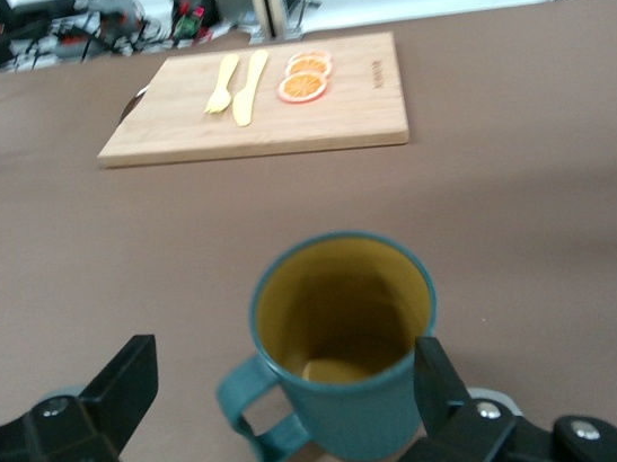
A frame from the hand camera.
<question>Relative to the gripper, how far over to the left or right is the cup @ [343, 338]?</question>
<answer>0.029 m right</answer>
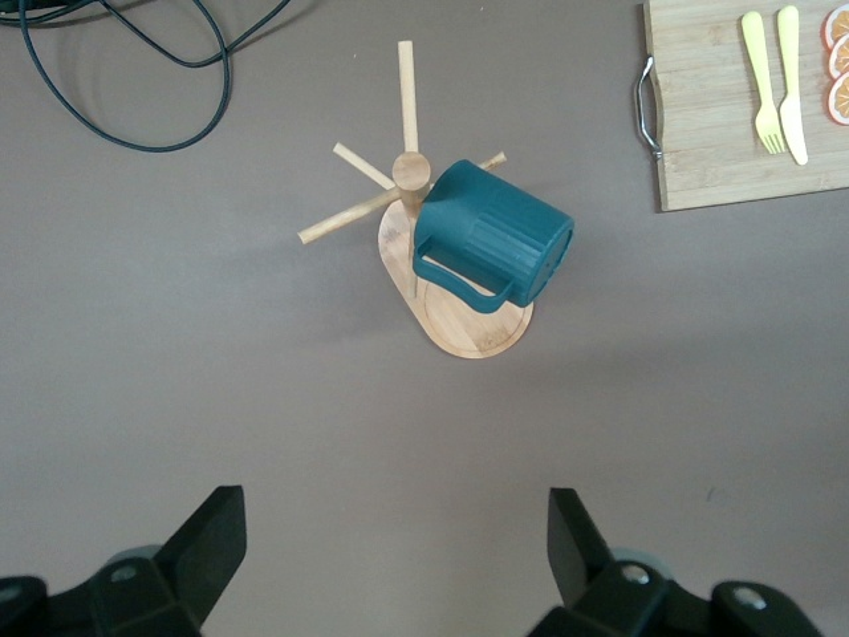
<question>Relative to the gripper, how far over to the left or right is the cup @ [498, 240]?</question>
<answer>0.058 m right</answer>
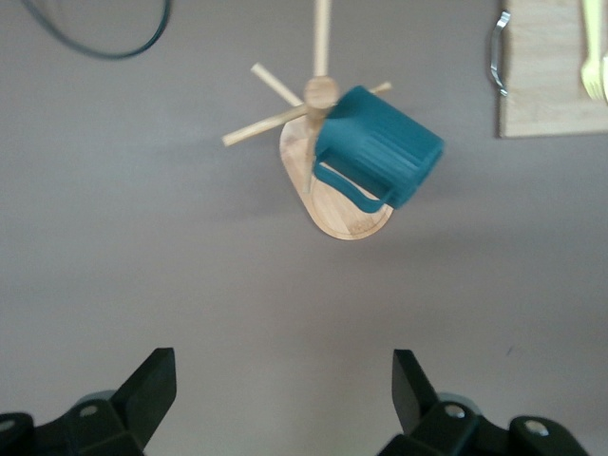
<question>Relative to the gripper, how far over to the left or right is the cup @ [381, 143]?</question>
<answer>0.074 m right</answer>
